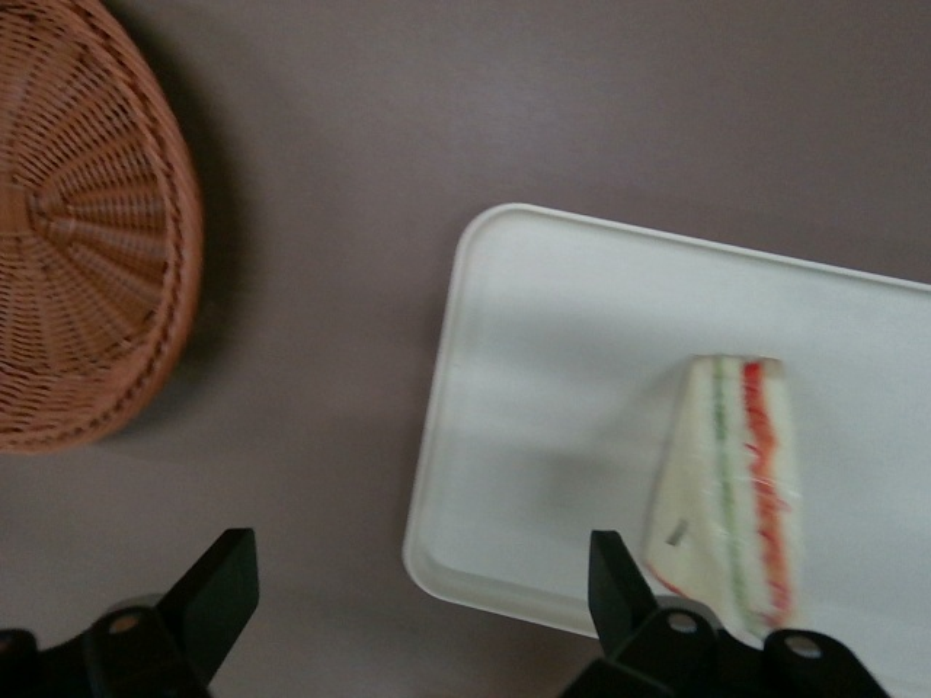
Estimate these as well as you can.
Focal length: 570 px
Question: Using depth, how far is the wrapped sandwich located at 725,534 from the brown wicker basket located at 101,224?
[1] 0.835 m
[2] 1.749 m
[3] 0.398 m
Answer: 3

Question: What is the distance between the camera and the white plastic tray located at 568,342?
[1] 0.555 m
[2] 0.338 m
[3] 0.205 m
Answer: 2

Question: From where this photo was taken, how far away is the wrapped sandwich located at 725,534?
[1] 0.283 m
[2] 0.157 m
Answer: 1

